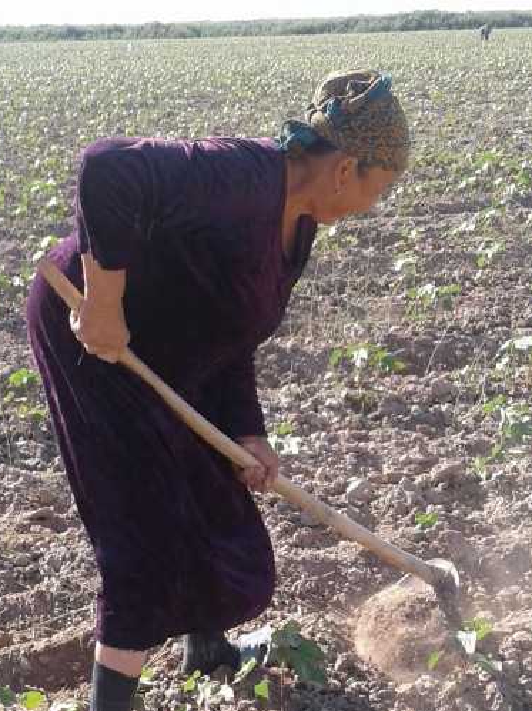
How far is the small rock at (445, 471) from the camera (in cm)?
338.7
